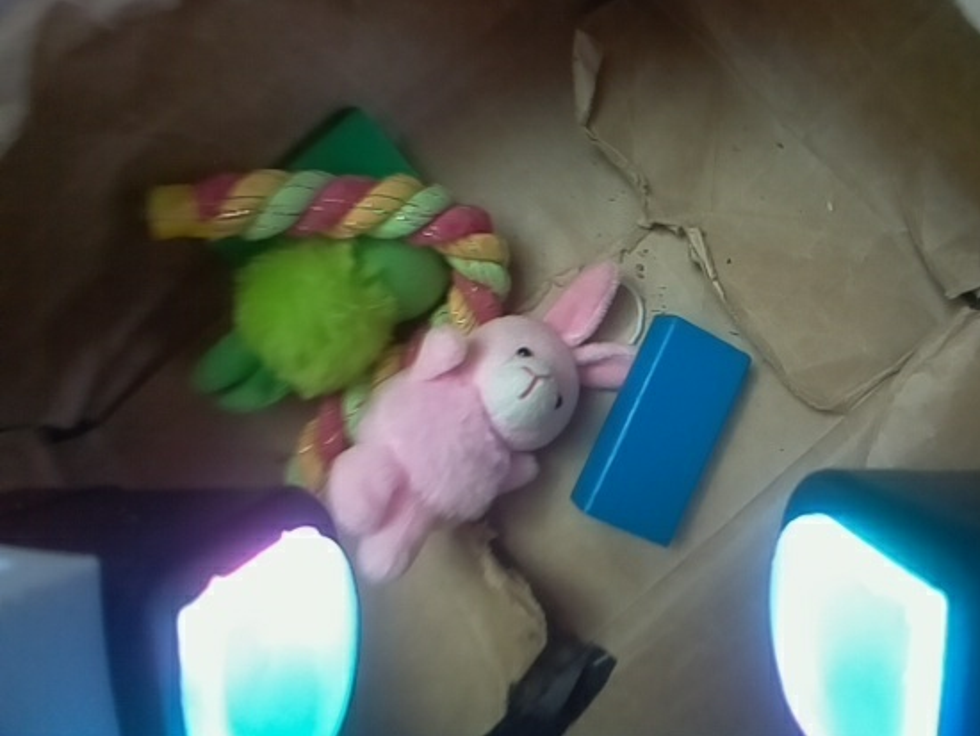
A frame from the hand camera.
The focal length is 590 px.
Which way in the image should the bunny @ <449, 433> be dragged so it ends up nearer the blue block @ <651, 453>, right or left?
right

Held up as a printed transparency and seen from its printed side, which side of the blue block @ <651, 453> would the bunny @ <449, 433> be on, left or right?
left

